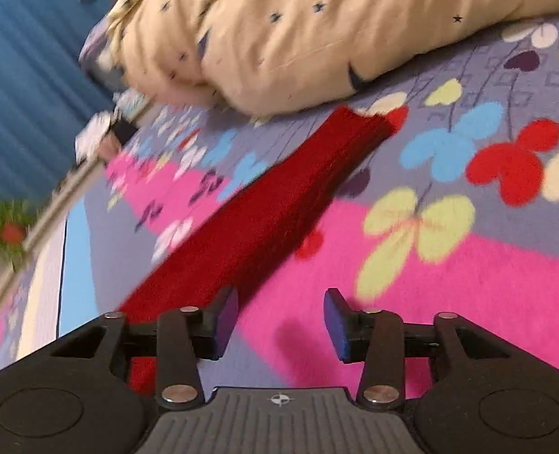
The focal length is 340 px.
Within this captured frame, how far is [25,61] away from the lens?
163.3 centimetres

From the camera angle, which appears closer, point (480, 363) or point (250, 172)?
point (480, 363)

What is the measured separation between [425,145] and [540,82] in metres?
0.099

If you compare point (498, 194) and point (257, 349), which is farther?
point (257, 349)

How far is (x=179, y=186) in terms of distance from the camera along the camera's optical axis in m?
0.483

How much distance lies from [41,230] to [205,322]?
6.186ft

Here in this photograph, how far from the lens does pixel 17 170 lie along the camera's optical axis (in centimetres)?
182.4

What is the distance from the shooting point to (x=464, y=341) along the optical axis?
0.262 ft

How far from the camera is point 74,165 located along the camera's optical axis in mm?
2005

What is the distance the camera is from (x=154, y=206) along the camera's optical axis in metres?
0.496

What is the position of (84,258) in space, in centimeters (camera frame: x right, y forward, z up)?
(-37.7, 58.6, -6.3)

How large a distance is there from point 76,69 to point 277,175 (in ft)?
7.584

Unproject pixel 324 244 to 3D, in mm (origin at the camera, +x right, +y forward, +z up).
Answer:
(28, 212, -11)

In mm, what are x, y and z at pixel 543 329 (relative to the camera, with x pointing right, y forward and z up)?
(99, 96, -40)

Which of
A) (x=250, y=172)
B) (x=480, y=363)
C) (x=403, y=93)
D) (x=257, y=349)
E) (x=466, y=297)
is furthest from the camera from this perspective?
(x=250, y=172)

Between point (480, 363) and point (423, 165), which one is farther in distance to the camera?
point (423, 165)

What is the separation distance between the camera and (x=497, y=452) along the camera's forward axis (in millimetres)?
37

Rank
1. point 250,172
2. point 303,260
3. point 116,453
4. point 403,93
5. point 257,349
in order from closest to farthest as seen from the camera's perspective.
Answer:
point 116,453
point 257,349
point 303,260
point 403,93
point 250,172

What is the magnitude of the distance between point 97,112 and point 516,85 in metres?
2.396

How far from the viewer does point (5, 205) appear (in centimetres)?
153.7

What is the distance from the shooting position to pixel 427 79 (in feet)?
0.840

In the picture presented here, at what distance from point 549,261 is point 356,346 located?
3.77 inches

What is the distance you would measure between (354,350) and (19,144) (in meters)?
2.530
